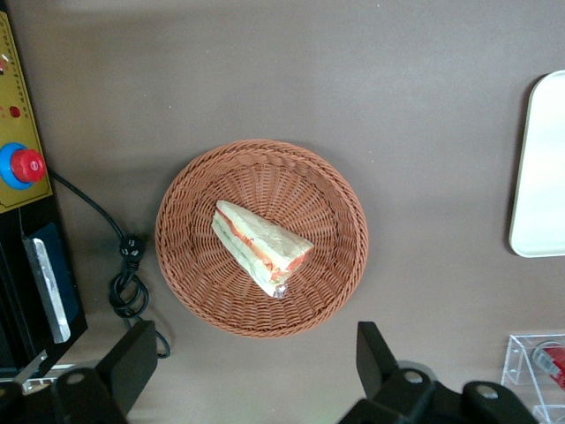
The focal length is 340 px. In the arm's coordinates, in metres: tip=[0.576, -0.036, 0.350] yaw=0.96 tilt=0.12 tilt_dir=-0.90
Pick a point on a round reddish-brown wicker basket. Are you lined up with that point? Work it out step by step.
Round reddish-brown wicker basket: pixel (190, 283)
Spot straight below the gripper: (282, 187)
Error right in the picture ~ -0.141 m
Error up in the picture ~ -0.142 m
Picture right, in the arm's axes = (cos(yaw), sin(yaw)) = (cos(0.96), sin(0.96)) = (0.574, 0.819)
Picture up, in the arm's axes = (-sin(yaw), cos(yaw)) = (-0.819, 0.574)
Move = error right * picture right + error up * picture up = -0.141 * (0.574, 0.819) + (-0.142) * (-0.819, 0.574) = (0.035, -0.197) m
New position = tip + move = (0.576, -0.036) + (0.035, -0.197) = (0.611, -0.233) m
Distance to move = sqrt(0.035**2 + (-0.197)**2) = 0.200 m
Lined up (within 0.02 m)? 0.200 >= 0.02, so no
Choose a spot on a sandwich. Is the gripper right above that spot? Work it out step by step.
Sandwich: pixel (260, 246)
Spot straight below the gripper: (282, 187)
Error right in the picture ~ -0.025 m
Error up in the picture ~ -0.058 m
Picture right, in the arm's axes = (cos(yaw), sin(yaw)) = (cos(0.96), sin(0.96)) = (0.574, 0.819)
Picture up, in the arm's axes = (-sin(yaw), cos(yaw)) = (-0.819, 0.574)
Move = error right * picture right + error up * picture up = -0.025 * (0.574, 0.819) + (-0.058) * (-0.819, 0.574) = (0.033, -0.054) m
New position = tip + move = (0.576, -0.036) + (0.033, -0.054) = (0.609, -0.090) m
Distance to move = sqrt(0.033**2 + (-0.054)**2) = 0.063 m
Lined up (within 0.02 m)? 0.063 >= 0.02, so no
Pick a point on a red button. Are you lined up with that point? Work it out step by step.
Red button: pixel (18, 163)
Spot straight below the gripper: (282, 187)
Error right in the picture ~ -0.319 m
Error up in the picture ~ 0.046 m
Picture right, in the arm's axes = (cos(yaw), sin(yaw)) = (cos(0.96), sin(0.96)) = (0.574, 0.819)
Picture up, in the arm's axes = (-sin(yaw), cos(yaw)) = (-0.819, 0.574)
Move = error right * picture right + error up * picture up = -0.319 * (0.574, 0.819) + 0.046 * (-0.819, 0.574) = (-0.221, -0.235) m
New position = tip + move = (0.576, -0.036) + (-0.221, -0.235) = (0.355, -0.271) m
Distance to move = sqrt((-0.221)**2 + (-0.235)**2) = 0.323 m
Lined up (within 0.02 m)? 0.323 >= 0.02, so no
